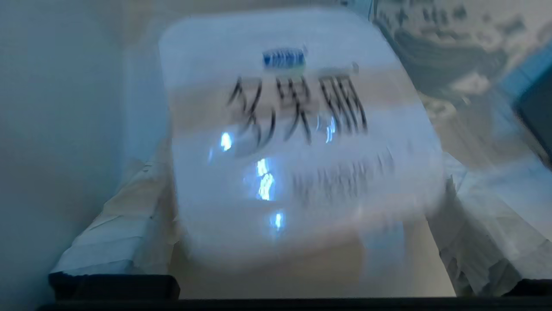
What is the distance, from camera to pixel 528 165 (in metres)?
0.129

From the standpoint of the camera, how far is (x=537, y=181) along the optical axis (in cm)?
12.5

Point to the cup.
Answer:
(297, 142)
